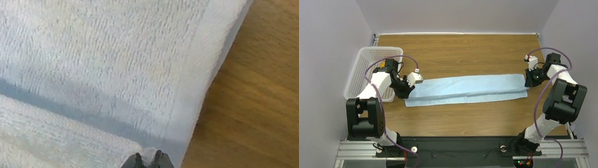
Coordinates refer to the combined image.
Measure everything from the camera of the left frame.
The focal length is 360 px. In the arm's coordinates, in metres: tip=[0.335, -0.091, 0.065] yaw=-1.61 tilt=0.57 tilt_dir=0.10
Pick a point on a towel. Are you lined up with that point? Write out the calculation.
Towel: at (53, 15)
Spot straight below the gripper: (156, 136)
Offset right in the picture ≈ -0.047 m
Offset up in the picture ≈ 0.058 m
Picture right, in the arm's axes = (cos(yaw), sin(yaw)) = (cos(-1.61), sin(-1.61)) = (-0.039, -0.999)
Picture up, in the arm's axes = (-sin(yaw), cos(yaw)) = (0.999, -0.039)
Move = offset right * picture right + offset up * picture up = -0.047 * (-0.039, -0.999) + 0.058 * (0.999, -0.039) = (0.060, 0.045) m
Target = tip + move = (0.335, -0.091) + (0.060, 0.045) = (0.395, -0.046) m
Length of the move = sqrt(0.060^2 + 0.045^2) = 0.075 m
Lined up (within 0.02 m)? 0.075 >= 0.02, so no
